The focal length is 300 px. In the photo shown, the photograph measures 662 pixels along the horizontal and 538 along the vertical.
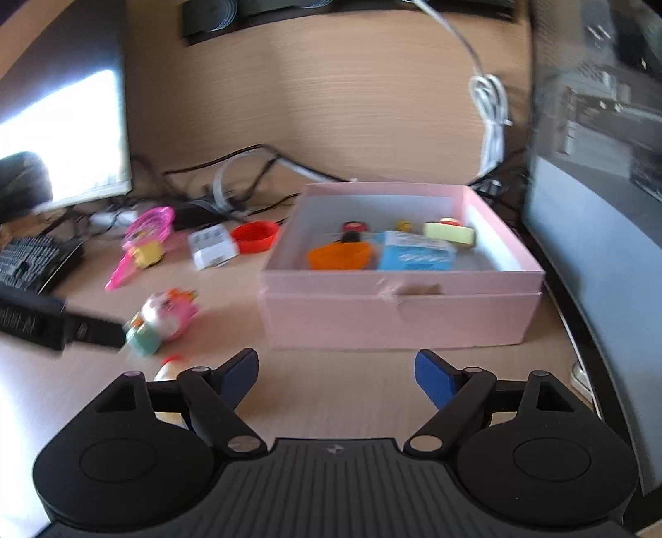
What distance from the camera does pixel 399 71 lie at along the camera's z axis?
1.079ft

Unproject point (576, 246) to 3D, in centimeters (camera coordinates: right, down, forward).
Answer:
(19.9, -2.7, 19.5)

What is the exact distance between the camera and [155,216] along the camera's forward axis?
0.417 m

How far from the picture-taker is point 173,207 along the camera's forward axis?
16.99 inches

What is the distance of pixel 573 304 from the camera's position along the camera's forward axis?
0.188 meters

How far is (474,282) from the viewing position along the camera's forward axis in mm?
182

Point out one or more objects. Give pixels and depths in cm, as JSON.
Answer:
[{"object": "pink box", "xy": [397, 315], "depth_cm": 19.8}]

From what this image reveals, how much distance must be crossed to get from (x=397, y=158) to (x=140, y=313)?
36.2 cm

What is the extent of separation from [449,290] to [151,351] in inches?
9.14

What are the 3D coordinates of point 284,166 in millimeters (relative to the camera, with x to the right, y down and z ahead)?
(-74, -170, 440)

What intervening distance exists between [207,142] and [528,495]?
0.546 m

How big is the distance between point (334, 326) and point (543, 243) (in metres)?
0.231

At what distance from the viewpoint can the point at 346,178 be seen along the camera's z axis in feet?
1.409

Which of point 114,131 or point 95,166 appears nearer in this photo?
point 114,131

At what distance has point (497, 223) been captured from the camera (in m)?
0.250

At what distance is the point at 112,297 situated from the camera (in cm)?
29.8

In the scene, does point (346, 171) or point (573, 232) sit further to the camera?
point (346, 171)

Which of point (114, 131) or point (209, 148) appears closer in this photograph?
point (114, 131)
